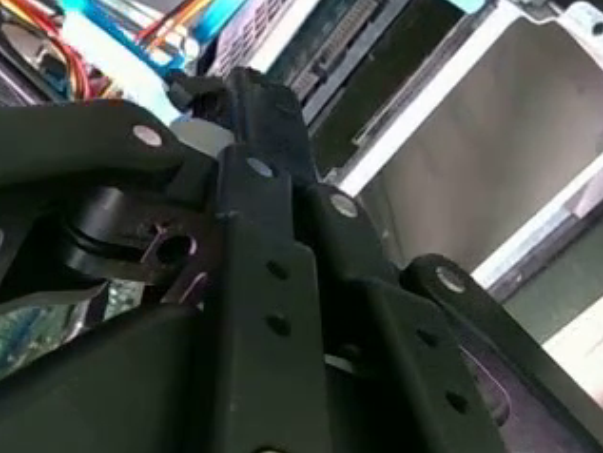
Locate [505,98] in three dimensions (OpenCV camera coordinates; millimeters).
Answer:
(73, -47, 280)

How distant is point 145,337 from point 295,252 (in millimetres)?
25

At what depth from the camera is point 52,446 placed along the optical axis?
0.07m

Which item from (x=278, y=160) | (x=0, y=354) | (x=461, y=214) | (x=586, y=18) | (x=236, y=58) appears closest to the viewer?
(x=278, y=160)

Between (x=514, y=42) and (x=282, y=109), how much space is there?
0.562 ft

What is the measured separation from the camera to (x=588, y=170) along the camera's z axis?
0.629 feet

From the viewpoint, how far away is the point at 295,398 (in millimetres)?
76

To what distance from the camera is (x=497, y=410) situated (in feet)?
0.38

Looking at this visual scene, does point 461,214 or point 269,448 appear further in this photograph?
point 461,214

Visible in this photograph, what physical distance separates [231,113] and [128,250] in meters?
0.04

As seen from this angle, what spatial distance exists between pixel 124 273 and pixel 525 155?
174 mm

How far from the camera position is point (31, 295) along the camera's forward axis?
103 millimetres

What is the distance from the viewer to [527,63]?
10.85 inches

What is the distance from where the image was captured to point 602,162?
190mm

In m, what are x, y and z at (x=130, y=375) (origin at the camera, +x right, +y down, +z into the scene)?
(-0.018, 0.015, 0.077)

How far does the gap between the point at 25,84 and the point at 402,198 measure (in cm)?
15.6

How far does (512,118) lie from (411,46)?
9.6 centimetres

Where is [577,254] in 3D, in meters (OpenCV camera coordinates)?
(0.067, 0.006, 0.197)

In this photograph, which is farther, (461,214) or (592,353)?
(592,353)

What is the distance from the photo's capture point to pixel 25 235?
10.1 centimetres

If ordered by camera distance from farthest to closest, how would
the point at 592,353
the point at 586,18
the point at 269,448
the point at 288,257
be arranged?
the point at 592,353, the point at 586,18, the point at 288,257, the point at 269,448

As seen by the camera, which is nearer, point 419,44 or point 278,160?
point 278,160

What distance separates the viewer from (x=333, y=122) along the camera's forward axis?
0.20 m
